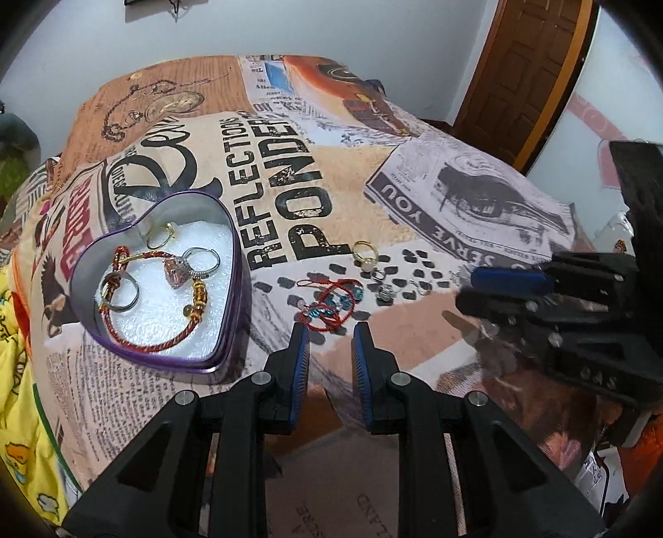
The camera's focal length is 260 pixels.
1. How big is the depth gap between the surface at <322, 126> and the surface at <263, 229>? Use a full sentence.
Measured from the camera, the surface at <322, 126> sits behind the surface at <263, 229> by 8.6 cm.
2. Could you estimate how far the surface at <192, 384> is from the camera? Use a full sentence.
Along the camera's viewing axis, the surface at <192, 384> is 9.8 cm out.
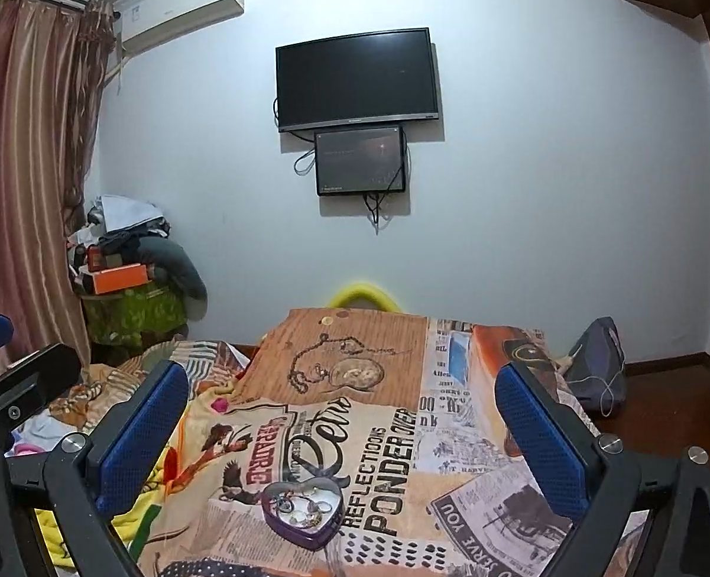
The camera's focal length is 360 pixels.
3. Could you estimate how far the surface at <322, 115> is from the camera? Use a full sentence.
Along the camera's viewing axis, the surface at <322, 115> is 149.2 cm out.
